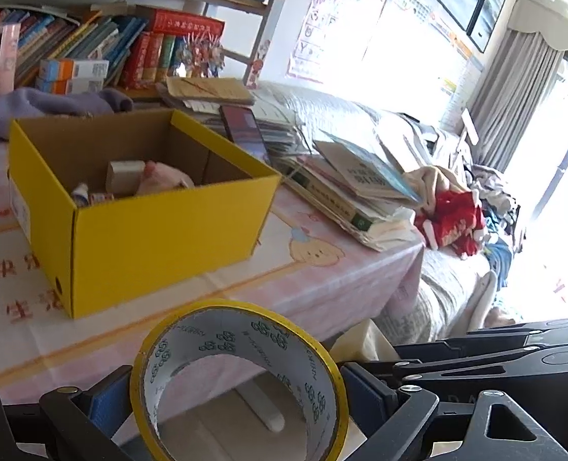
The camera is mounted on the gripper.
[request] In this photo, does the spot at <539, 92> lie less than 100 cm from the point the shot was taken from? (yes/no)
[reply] no
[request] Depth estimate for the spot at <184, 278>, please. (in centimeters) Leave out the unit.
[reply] 39.7
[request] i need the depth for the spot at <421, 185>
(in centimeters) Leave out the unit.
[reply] 172.6
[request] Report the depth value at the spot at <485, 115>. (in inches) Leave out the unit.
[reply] 126.6
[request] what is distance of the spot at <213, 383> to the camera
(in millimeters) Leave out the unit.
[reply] 426
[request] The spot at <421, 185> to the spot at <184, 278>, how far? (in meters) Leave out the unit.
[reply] 1.558
